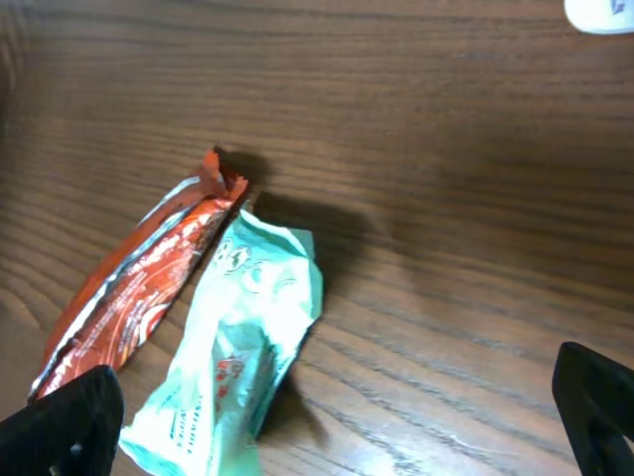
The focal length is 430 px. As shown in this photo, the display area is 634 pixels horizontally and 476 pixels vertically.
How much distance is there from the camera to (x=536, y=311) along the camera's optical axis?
15.2 cm

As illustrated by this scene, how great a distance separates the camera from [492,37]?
0.17 m

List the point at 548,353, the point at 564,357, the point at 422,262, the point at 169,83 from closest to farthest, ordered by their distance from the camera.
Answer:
the point at 564,357, the point at 548,353, the point at 422,262, the point at 169,83

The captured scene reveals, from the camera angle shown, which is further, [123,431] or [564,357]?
[123,431]

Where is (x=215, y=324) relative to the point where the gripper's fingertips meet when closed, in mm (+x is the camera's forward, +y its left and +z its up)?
(71, 40, 1)

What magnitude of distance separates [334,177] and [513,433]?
0.12 m

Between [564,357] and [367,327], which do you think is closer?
[564,357]

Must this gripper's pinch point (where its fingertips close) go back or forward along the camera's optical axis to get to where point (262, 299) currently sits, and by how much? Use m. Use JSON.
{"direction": "forward", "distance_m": 0.066}

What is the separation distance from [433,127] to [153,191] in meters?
0.16

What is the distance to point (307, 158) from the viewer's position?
0.671 ft

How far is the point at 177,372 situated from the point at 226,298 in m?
0.04

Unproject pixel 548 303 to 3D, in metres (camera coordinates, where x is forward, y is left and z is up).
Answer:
(0.151, -0.083, -0.023)

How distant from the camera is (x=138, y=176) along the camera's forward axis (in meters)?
0.26

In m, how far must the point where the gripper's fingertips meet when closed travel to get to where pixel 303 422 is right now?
0.10

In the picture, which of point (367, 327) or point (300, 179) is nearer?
point (367, 327)

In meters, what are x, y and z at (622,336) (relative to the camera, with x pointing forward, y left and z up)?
(0.140, -0.102, -0.033)

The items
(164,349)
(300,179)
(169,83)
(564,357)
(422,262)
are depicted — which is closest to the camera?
(564,357)

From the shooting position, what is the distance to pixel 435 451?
6.36 inches

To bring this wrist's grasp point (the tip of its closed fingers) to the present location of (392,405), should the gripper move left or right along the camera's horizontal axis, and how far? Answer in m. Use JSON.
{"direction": "right", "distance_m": 0.029}

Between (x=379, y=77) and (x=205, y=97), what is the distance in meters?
0.10

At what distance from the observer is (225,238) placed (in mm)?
190

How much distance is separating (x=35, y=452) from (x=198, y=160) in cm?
18.4

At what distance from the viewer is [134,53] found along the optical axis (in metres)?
0.27

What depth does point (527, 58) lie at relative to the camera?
0.17 m

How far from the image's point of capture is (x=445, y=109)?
0.582 feet

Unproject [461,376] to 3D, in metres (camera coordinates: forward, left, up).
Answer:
(0.161, -0.055, -0.052)
